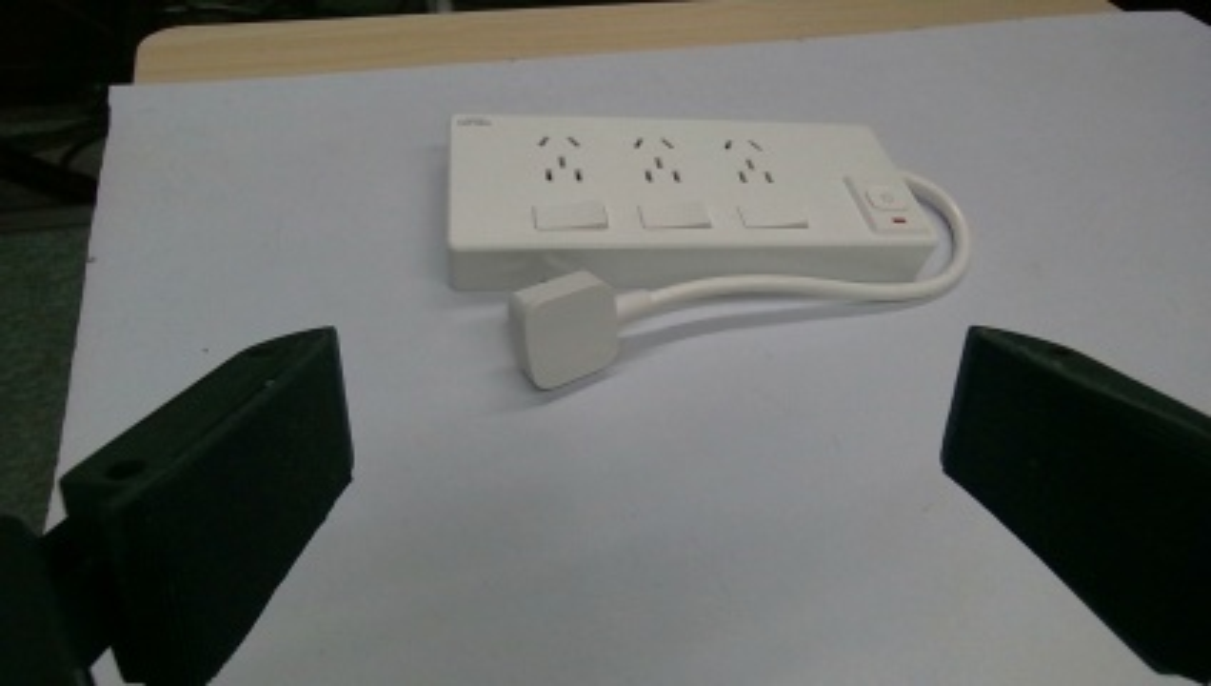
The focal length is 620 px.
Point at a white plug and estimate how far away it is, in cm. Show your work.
Pixel: (561, 310)
Opposite edges: (516, 346), (616, 312)
Apparent span = sqrt((616 - 516)**2 + (346 - 312)**2) = 106 px
Real span ~ 3.8 cm
Depth = focal length * real span / apparent span = 620 * 3.8 / 106 = 22.2 cm
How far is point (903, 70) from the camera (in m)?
0.41
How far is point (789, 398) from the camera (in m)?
0.24
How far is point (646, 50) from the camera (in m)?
0.39
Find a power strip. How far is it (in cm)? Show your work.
Pixel: (644, 201)
Opposite edges: (449, 202), (915, 202)
Apparent span = 915 - 449 = 466 px
Real span ~ 20.8 cm
Depth = focal length * real span / apparent span = 620 * 20.8 / 466 = 27.7 cm
